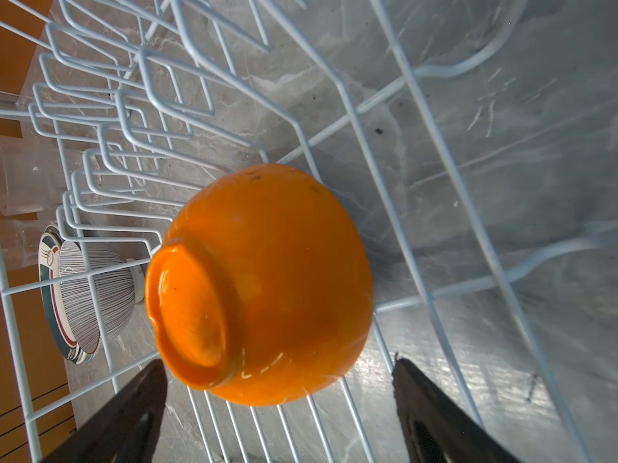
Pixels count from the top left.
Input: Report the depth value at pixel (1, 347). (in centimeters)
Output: 46.9cm.
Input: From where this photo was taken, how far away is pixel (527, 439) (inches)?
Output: 4.8in.
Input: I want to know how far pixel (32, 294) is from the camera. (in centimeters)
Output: 51.1cm.
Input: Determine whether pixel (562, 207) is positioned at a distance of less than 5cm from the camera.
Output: Nope.
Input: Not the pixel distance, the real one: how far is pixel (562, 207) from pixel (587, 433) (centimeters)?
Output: 8.1cm.
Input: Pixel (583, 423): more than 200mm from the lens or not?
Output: Nope.
